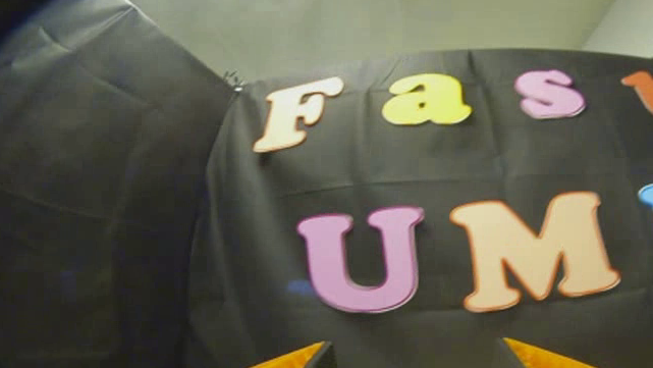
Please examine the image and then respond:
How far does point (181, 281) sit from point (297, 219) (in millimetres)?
389

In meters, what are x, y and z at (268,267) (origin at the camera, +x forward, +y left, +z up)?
(0.822, 0.163, -0.243)

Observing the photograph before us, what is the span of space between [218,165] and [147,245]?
15.79 inches

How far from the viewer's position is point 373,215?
714 millimetres

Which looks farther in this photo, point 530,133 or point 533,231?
point 530,133

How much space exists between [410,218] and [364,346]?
0.357 meters

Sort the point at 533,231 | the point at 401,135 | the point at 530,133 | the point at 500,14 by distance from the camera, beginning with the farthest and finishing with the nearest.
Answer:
1. the point at 500,14
2. the point at 401,135
3. the point at 530,133
4. the point at 533,231

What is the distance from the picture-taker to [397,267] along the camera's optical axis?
2.152 feet

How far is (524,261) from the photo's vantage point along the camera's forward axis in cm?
53.5

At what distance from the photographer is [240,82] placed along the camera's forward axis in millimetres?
1353

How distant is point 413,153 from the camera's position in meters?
0.758

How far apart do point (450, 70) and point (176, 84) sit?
2.801 ft

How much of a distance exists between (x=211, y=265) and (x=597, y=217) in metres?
0.987

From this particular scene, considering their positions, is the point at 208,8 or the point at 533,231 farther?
the point at 208,8

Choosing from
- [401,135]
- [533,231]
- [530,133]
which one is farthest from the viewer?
[401,135]

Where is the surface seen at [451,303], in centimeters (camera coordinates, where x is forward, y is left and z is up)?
(58.6, -25.1, -28.2)

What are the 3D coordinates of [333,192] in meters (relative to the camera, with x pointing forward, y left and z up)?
(0.790, -0.017, -0.022)

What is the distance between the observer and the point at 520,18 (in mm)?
1804

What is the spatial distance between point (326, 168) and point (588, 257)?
664 millimetres

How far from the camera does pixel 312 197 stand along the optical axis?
815 millimetres

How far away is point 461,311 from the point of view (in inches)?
22.49

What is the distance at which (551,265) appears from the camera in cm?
50.5
